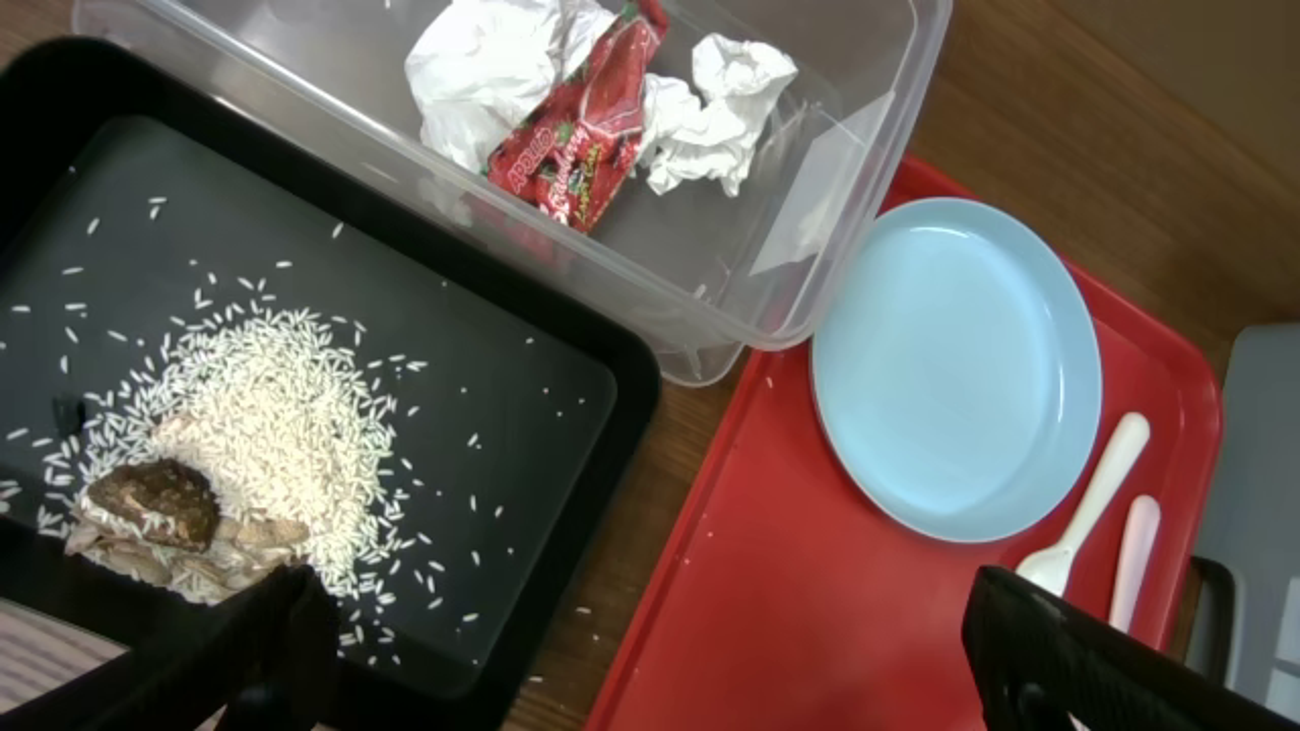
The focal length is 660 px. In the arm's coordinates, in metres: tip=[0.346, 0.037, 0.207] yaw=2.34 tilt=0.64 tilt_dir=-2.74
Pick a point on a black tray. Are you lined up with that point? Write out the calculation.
Black tray: pixel (539, 378)
Where the gripper would land if lowered vertically: (527, 499)
Gap right in the picture ≈ 0.003 m
Gap up in the picture ≈ 0.055 m
Picture right, in the arm's axes = (cos(yaw), sin(yaw)) = (cos(2.34), sin(2.34)) = (-0.696, 0.718)
Picture up, in the arm's axes = (-sin(yaw), cos(yaw)) = (-0.718, -0.696)
Move = gap right × picture right + gap up × picture up = 0.003 × (-0.696, 0.718) + 0.055 × (-0.718, -0.696) = (-0.042, -0.036) m
Target = tip + move = (0.346, 0.037) + (-0.042, -0.036) = (0.304, 0.001) m
Distance to move = √((-0.042)² + (-0.036)²) = 0.055 m
Lined up (within 0.02 m)? 0.055 ≥ 0.02, so no
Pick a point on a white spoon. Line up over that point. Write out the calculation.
White spoon: pixel (1045, 567)
Where the gripper would land if lowered vertically: (527, 499)
Gap right in the picture ≈ 0.281 m
Gap up in the picture ≈ -0.040 m
Picture right, in the arm's axes = (cos(yaw), sin(yaw)) = (cos(2.34), sin(2.34)) = (-0.696, 0.718)
Picture up, in the arm's axes = (-sin(yaw), cos(yaw)) = (-0.718, -0.696)
Move = gap right × picture right + gap up × picture up = 0.281 × (-0.696, 0.718) + (-0.040) × (-0.718, -0.696) = (-0.167, 0.230) m
Target = tip + move = (0.346, 0.037) + (-0.167, 0.230) = (0.179, 0.267) m
Distance to move = √((-0.167)² + 0.230²) = 0.284 m
Already lined up (within 0.02 m)? 0.284 ≥ 0.02, so no
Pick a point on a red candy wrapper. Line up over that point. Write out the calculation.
Red candy wrapper: pixel (561, 163)
Where the gripper would land if lowered vertically: (527, 499)
Gap right in the picture ≈ 0.008 m
Gap up in the picture ≈ 0.151 m
Picture right, in the arm's axes = (cos(yaw), sin(yaw)) = (cos(2.34), sin(2.34)) = (-0.696, 0.718)
Picture up, in the arm's axes = (-sin(yaw), cos(yaw)) = (-0.718, -0.696)
Move = gap right × picture right + gap up × picture up = 0.008 × (-0.696, 0.718) + 0.151 × (-0.718, -0.696) = (-0.114, -0.099) m
Target = tip + move = (0.346, 0.037) + (-0.114, -0.099) = (0.232, -0.062) m
Distance to move = √((-0.114)² + (-0.099)²) = 0.151 m
Already lined up (within 0.02 m)? 0.151 ≥ 0.02, so no
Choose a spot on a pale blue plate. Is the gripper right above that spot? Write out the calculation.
Pale blue plate: pixel (955, 344)
Where the gripper would land if lowered vertically: (527, 499)
Gap right in the picture ≈ 0.235 m
Gap up in the picture ≈ 0.083 m
Picture right, in the arm's axes = (cos(yaw), sin(yaw)) = (cos(2.34), sin(2.34)) = (-0.696, 0.718)
Picture up, in the arm's axes = (-sin(yaw), cos(yaw)) = (-0.718, -0.696)
Move = gap right × picture right + gap up × picture up = 0.235 × (-0.696, 0.718) + 0.083 × (-0.718, -0.696) = (-0.223, 0.111) m
Target = tip + move = (0.346, 0.037) + (-0.223, 0.111) = (0.123, 0.148) m
Distance to move = √((-0.223)² + 0.111²) = 0.249 m
Lined up (within 0.02 m)? 0.249 ≥ 0.02, so no
